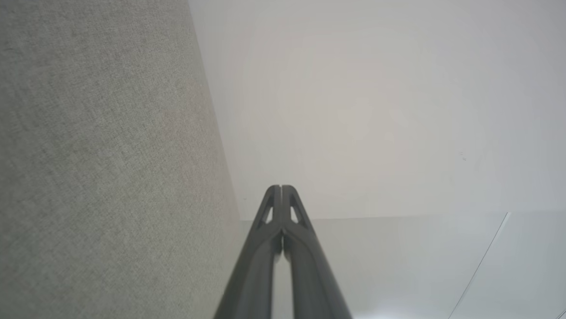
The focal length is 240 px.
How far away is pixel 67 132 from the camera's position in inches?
5.37

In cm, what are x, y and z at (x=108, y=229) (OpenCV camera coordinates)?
(-12.2, 4.9, 16.3)

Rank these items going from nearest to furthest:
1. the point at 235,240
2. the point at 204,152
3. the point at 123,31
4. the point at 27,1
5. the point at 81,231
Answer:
1. the point at 27,1
2. the point at 81,231
3. the point at 123,31
4. the point at 204,152
5. the point at 235,240

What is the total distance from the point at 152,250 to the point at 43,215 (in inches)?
3.93

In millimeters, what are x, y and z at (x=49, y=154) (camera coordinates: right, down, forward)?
(-129, -2, 126)

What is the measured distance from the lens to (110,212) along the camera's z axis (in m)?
0.17

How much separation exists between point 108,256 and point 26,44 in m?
0.14

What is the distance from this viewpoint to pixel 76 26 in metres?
0.14

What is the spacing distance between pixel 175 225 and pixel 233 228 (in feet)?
0.73

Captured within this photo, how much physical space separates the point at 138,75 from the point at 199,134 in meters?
0.12

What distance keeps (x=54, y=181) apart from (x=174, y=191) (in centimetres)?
12.0

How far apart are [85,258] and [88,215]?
0.03 m

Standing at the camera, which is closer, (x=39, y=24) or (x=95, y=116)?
(x=39, y=24)

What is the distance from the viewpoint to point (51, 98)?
0.13 m

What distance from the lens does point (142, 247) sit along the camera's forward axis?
197 mm

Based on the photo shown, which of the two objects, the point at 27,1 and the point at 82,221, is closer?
the point at 27,1

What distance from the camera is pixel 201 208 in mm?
310

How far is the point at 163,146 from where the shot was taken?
0.754 feet

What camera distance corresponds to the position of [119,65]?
17.8 cm

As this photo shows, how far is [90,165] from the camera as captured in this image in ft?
0.50

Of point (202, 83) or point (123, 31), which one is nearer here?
point (123, 31)

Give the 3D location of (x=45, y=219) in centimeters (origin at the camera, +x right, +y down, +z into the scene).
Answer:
(-12.9, 3.3, 12.4)

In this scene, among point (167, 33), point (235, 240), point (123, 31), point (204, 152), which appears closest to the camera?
point (123, 31)
